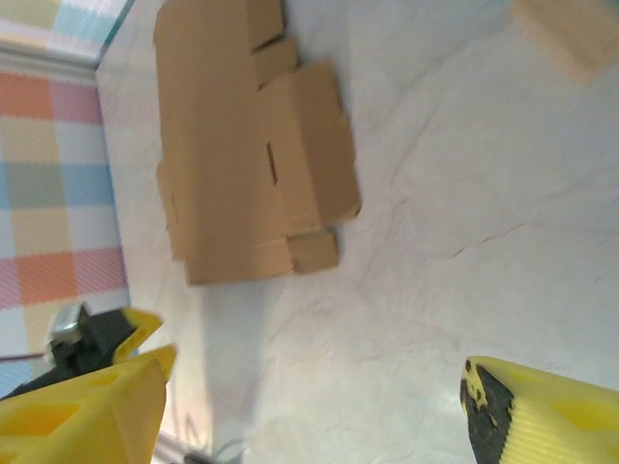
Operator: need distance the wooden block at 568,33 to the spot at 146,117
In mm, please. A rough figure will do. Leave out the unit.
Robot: 573
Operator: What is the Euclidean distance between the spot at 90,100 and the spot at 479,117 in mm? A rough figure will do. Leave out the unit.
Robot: 824
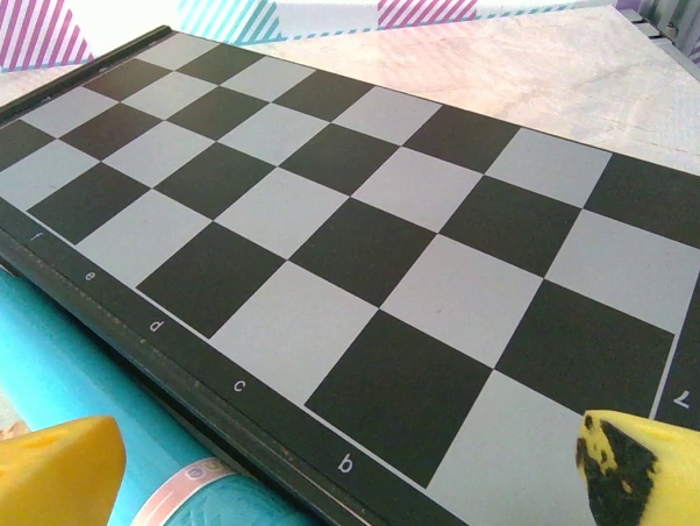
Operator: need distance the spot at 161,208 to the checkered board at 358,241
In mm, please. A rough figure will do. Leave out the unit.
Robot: 86
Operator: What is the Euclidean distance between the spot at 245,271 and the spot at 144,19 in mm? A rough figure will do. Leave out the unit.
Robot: 346
